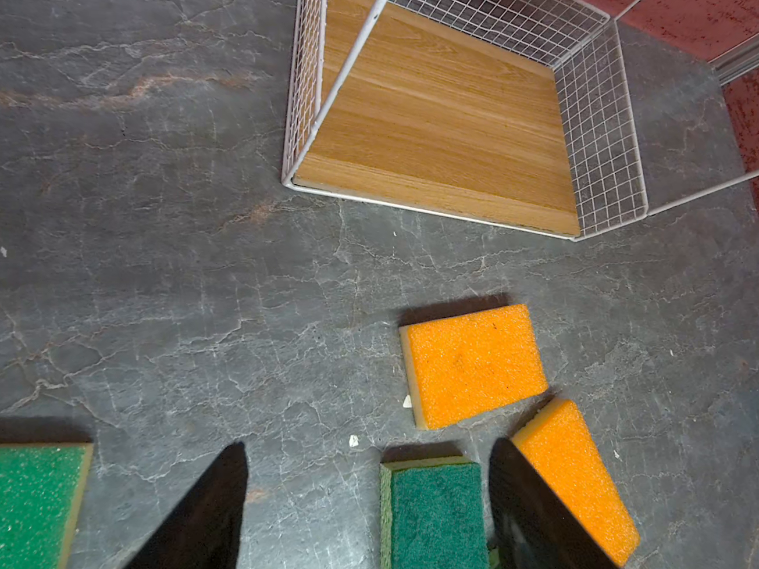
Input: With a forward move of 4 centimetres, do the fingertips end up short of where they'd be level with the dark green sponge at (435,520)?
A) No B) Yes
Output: B
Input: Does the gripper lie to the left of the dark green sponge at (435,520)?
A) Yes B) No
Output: A
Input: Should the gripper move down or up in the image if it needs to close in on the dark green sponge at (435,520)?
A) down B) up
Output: A
